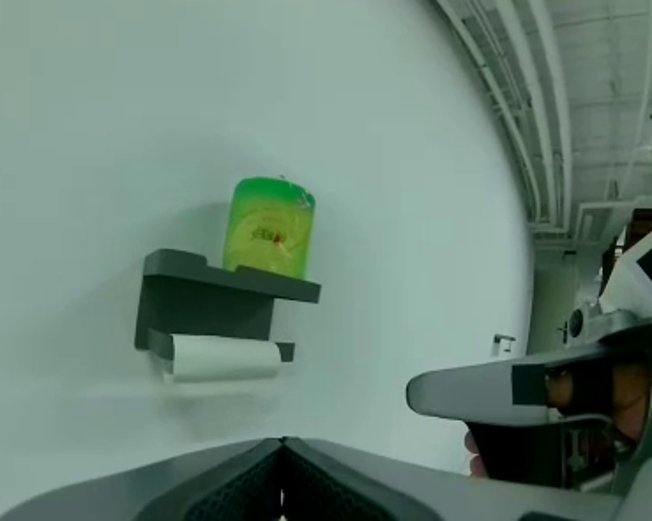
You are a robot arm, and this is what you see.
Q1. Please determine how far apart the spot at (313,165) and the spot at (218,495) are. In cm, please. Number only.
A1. 41.6

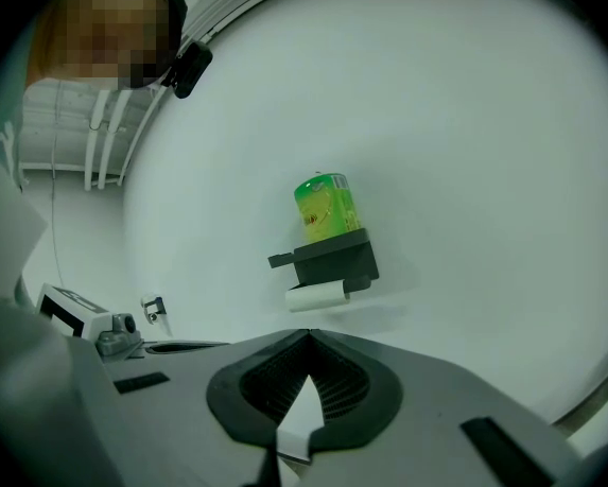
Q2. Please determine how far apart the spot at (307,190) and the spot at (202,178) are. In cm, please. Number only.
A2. 45.8

